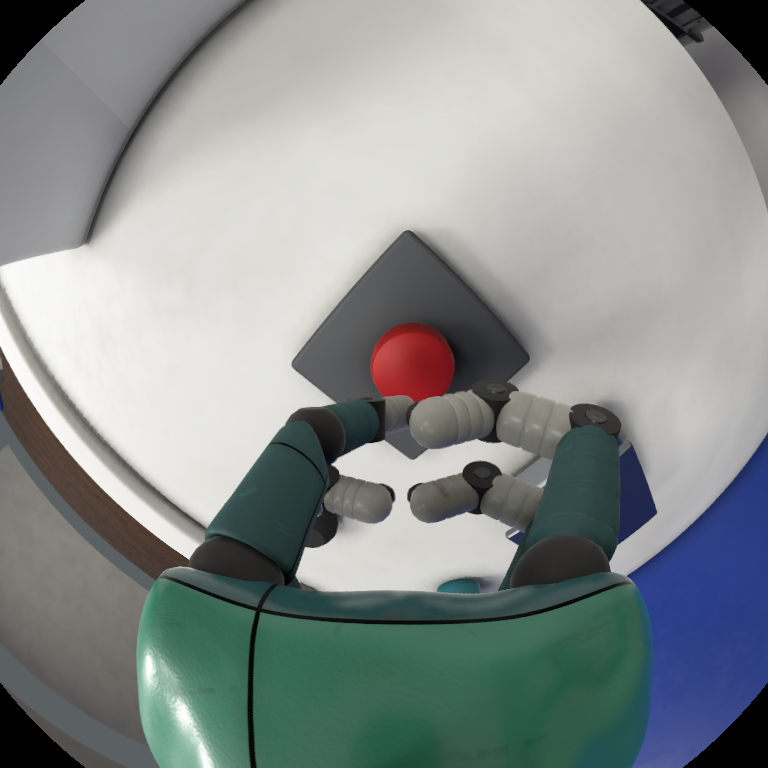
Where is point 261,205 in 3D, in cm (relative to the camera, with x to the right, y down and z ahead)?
(-8.4, -12.2, 16.3)

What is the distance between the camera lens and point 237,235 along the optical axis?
17.2 centimetres

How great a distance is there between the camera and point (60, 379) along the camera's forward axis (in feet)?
0.78

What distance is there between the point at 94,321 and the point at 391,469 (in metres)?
0.35

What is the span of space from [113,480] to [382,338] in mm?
415

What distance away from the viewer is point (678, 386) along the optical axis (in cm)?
20.0

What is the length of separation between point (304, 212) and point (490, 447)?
232 mm

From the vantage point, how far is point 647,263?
0.517 feet

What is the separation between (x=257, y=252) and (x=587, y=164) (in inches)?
9.82

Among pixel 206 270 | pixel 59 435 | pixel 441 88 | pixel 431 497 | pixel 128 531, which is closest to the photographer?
pixel 431 497

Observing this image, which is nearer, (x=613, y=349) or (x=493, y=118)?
(x=493, y=118)

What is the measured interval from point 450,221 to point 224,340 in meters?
0.19

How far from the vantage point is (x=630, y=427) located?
22.3 cm

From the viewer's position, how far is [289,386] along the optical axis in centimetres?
22.1

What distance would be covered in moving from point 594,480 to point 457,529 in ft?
0.91

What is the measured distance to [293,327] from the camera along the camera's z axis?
0.658ft

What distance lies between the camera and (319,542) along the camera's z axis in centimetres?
26.2

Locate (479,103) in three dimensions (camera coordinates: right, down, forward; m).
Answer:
(0.064, -0.188, 0.124)

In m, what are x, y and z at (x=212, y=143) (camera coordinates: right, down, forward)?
(-0.128, -0.179, 0.139)

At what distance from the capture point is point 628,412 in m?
0.22

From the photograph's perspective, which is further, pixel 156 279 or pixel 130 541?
pixel 130 541

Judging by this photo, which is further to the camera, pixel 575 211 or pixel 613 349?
pixel 613 349

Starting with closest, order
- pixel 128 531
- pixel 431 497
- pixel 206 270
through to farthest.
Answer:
pixel 431 497 < pixel 206 270 < pixel 128 531
